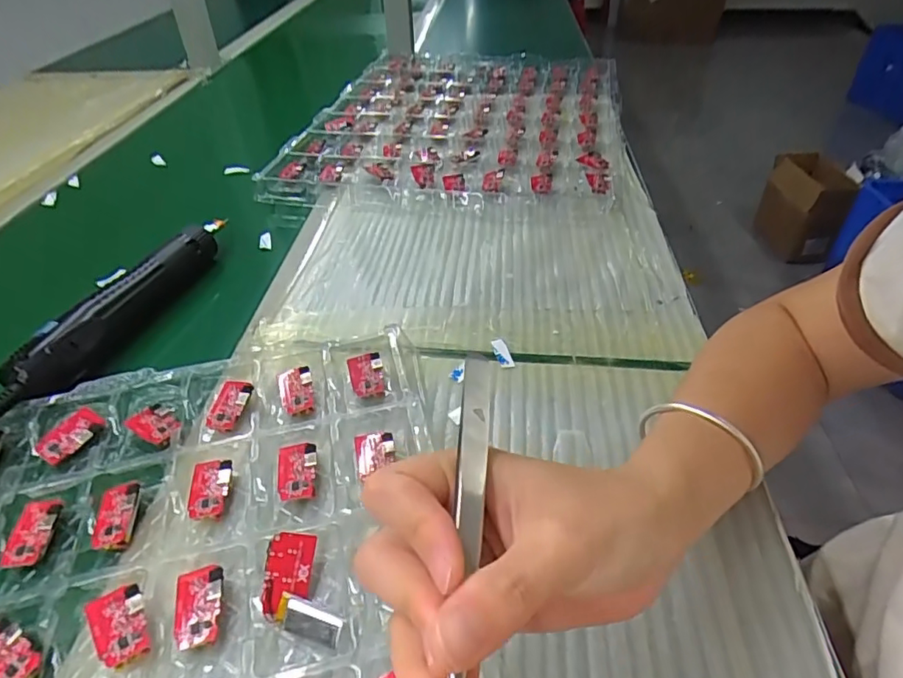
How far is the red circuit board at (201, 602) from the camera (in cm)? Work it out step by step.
Opposite edges: (200, 568), (196, 648)
True size ≈ 3.7 cm
Size in the image = sqrt((200 - 196)^2 + (648 - 568)^2) = 80 px
Focal length ≈ 550 px
Depth = focal length * true size / size in the image = 550 * 3.7 / 80 = 25.4 cm
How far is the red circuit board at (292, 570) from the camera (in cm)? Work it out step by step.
Opposite edges: (288, 532), (277, 619)
True size ≈ 4.2 cm
Size in the image = sqrt((288 - 277)^2 + (619 - 532)^2) = 88 px
Depth = focal length * true size / size in the image = 550 * 4.2 / 88 = 26.2 cm
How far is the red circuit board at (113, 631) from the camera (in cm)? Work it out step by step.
Opposite edges: (108, 591), (130, 661)
True size ≈ 3.3 cm
Size in the image = sqrt((130 - 108)^2 + (661 - 591)^2) = 73 px
Depth = focal length * true size / size in the image = 550 * 3.3 / 73 = 24.9 cm
